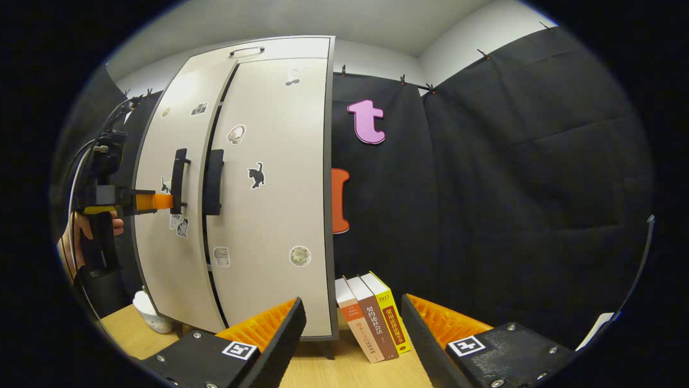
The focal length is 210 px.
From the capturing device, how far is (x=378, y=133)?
2.973ft

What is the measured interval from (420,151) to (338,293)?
807 millimetres

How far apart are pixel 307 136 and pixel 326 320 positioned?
0.446m

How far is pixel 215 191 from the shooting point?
321mm

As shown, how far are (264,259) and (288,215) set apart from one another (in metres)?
0.111

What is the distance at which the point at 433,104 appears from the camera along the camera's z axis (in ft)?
3.161

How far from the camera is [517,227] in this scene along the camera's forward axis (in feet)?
1.737

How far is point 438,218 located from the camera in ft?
2.918

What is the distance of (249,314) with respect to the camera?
0.337 meters

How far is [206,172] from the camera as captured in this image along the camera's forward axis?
0.353 meters

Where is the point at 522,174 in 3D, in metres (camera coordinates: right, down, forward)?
(0.636, -0.090, 0.521)

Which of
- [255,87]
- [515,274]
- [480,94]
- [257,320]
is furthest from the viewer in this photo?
[480,94]

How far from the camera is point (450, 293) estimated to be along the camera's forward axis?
0.759m

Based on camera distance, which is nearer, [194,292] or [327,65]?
[194,292]

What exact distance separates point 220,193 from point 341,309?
1.195 feet

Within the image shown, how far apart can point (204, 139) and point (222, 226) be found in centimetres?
22.1

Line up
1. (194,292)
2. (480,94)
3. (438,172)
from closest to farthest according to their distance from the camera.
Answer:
(194,292) → (480,94) → (438,172)

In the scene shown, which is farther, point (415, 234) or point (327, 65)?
point (415, 234)

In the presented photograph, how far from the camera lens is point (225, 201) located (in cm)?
35.6

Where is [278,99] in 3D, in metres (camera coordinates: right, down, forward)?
(-0.150, -0.245, 0.401)

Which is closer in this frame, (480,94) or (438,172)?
(480,94)

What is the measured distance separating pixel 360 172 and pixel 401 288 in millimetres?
641

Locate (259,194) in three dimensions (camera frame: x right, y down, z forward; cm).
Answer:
(-16.5, -0.1, 37.0)
